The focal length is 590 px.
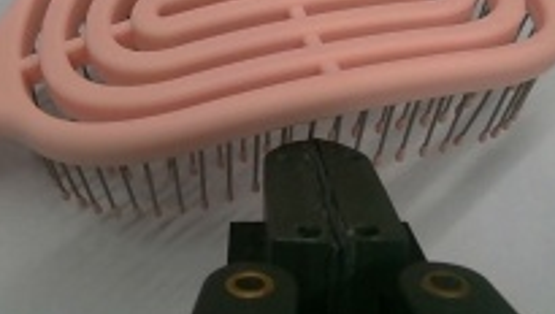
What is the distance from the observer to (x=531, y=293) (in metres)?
0.128

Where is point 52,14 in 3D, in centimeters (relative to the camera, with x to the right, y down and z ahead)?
(-3.9, -2.5, 10.0)

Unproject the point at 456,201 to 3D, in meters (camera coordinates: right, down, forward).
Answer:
(0.041, 0.010, 0.136)

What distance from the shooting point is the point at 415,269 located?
0.240 ft

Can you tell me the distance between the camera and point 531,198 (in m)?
0.137

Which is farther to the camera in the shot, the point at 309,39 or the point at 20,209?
the point at 20,209

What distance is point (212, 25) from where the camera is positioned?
9.7 cm

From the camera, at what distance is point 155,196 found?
128mm

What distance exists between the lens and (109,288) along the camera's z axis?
0.123m

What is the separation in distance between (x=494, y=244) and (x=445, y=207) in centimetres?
1.3

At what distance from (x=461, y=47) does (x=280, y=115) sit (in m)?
0.033

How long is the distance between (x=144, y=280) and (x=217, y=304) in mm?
62

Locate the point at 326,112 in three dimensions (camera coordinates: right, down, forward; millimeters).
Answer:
(7, -7, 92)

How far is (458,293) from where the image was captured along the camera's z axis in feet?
0.228

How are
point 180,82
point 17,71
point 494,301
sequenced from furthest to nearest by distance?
1. point 17,71
2. point 180,82
3. point 494,301

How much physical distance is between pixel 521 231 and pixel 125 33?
0.313ft

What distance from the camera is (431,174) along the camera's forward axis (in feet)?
0.455

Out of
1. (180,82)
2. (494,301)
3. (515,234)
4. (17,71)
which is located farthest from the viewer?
(515,234)

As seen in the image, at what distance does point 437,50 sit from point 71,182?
81 millimetres

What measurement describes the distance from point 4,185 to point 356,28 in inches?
3.41

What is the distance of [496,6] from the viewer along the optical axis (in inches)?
4.10

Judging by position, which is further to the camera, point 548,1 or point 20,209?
point 20,209

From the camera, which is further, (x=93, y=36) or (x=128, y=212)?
(x=128, y=212)
